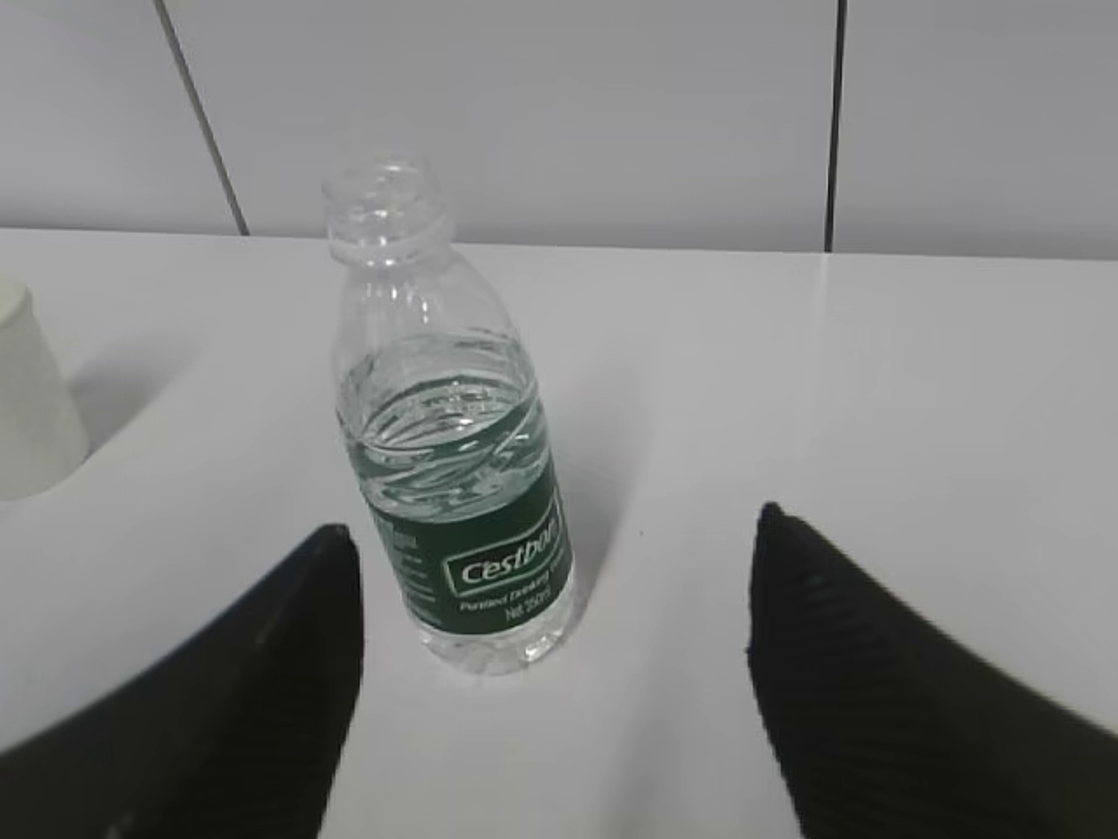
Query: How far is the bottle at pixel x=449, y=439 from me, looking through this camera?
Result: 23.8 cm
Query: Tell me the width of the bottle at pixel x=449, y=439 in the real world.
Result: 5.9 cm
